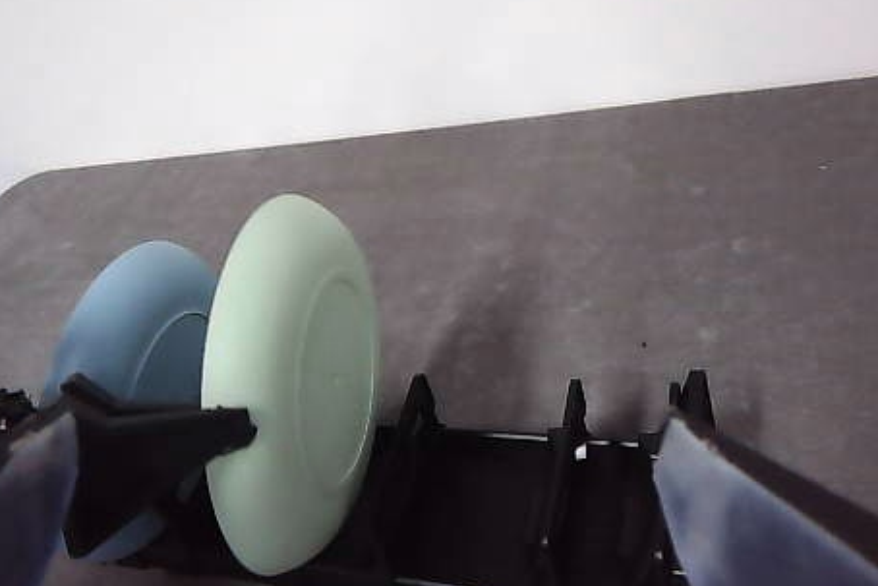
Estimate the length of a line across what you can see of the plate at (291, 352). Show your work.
Actual size ≈ 18.8 cm
Edge pixels: (274, 574), (303, 198)
Size in pixels = √((303 − 274)² + (574 − 198)²) = 377 px
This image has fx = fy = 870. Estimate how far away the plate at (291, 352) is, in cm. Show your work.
Distance from the camera = focal length × actual size / size in pixels = 870 × 18.8 / 377 = 43.4 cm
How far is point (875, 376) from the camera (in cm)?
51.2
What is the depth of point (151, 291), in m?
0.505
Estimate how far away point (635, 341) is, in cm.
59.2
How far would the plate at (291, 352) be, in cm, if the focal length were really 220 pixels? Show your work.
Distance from the camera = focal length × actual size / size in pixels = 220 × 18.8 / 377 = 11.0 cm
